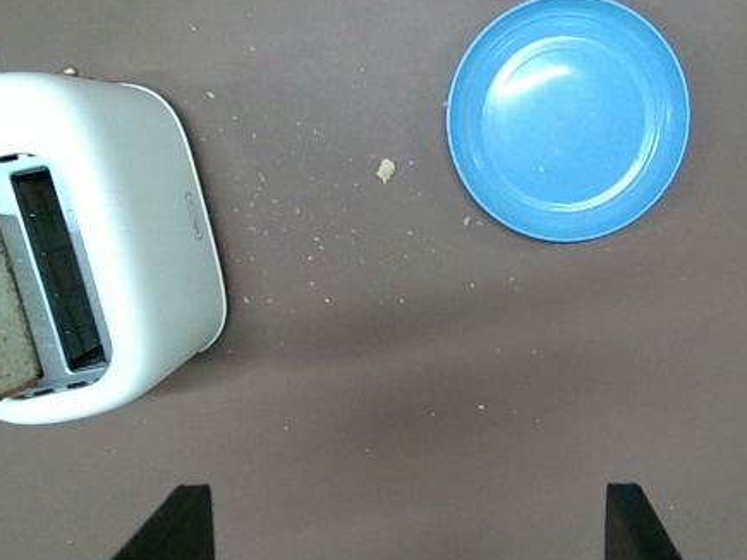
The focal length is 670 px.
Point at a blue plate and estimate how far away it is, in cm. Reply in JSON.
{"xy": [570, 115], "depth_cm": 55.4}
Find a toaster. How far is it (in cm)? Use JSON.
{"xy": [121, 231], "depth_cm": 41.6}
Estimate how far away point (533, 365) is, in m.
0.592
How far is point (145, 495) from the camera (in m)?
0.603
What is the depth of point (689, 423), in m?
0.603
